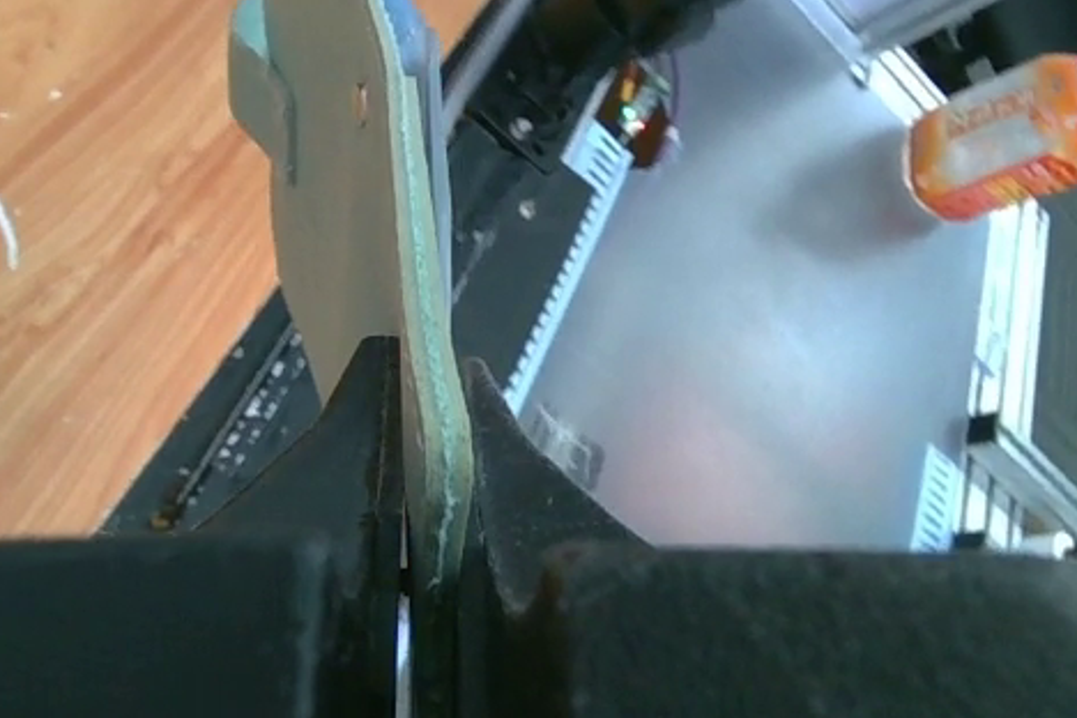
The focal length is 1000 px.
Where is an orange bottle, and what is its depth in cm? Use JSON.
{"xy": [1027, 136], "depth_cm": 76.8}
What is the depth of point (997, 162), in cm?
79.0
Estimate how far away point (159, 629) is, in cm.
3.3
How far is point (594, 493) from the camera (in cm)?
56.1
